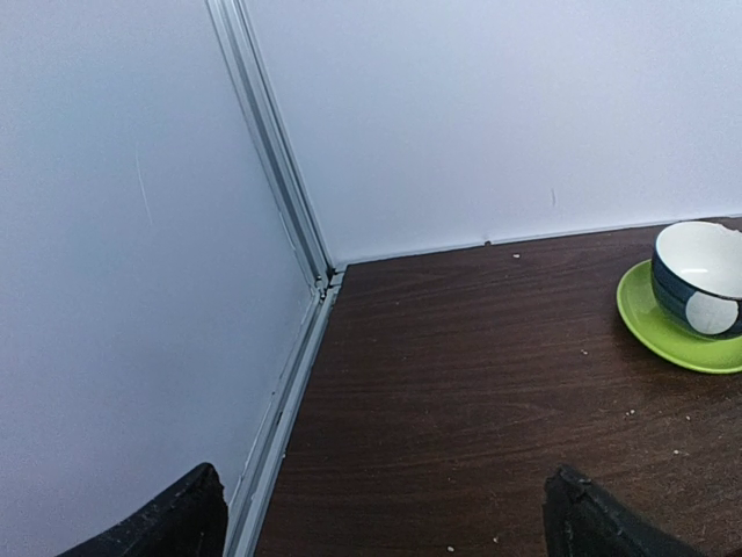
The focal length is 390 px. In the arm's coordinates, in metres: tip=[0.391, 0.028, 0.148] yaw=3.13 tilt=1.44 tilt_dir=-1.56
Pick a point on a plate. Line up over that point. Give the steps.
Plate: at (693, 353)
Going straight down, the gripper lands: below the picture
Error right in the picture ≈ 0.216 m
Error up in the picture ≈ 0.120 m
Picture right, in the arm's axes = (cos(yaw), sin(yaw)) = (cos(3.13), sin(3.13)) = (-1.000, 0.012)
Picture up, in the arm's axes = (-sin(yaw), cos(yaw)) = (-0.012, -1.000)
Move = error right × picture right + error up × picture up = 0.216 × (-1.000, 0.012) + 0.120 × (-0.012, -1.000) = (-0.217, -0.117) m
Target = tip + move = (0.391, 0.028) + (-0.217, -0.117) = (0.174, -0.089) m
Length of the move = √((-0.217)² + (-0.117)²) = 0.247 m
Lined up already (within 0.02 m)? 0.247 ≥ 0.02, so no
